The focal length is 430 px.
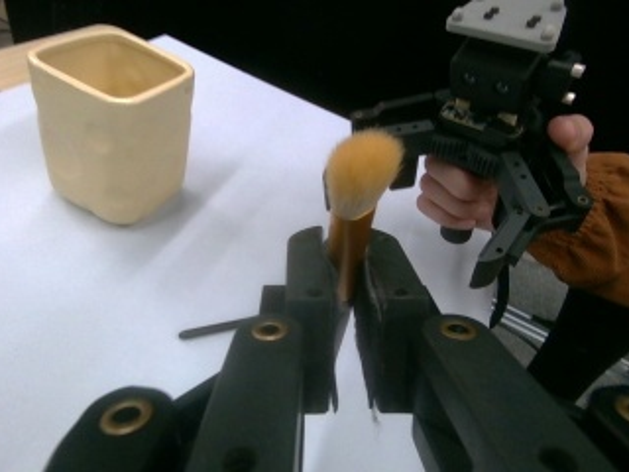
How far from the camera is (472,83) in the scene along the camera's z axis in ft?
0.79

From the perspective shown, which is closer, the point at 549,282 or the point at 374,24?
the point at 374,24

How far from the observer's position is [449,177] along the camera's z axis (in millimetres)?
277

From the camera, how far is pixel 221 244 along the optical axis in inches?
13.26

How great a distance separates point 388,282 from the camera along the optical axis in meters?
0.08

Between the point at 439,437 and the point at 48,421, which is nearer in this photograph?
the point at 439,437

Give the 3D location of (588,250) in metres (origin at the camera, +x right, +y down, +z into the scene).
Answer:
(0.204, 0.011, 0.323)

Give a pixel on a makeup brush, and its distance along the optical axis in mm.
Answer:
(360, 181), 74 mm

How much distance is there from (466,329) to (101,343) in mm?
243

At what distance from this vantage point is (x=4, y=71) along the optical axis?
45.0 cm

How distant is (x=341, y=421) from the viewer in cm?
26.5

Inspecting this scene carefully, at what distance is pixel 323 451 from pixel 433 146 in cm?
19.3

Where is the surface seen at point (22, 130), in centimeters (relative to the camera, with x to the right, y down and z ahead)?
(-25.5, -9.2, 36.1)

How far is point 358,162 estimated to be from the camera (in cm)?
7.3

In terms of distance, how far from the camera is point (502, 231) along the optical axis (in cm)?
21.8

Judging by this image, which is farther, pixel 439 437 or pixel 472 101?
pixel 472 101

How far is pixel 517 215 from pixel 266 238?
0.652 ft

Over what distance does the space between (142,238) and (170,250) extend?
0.02m
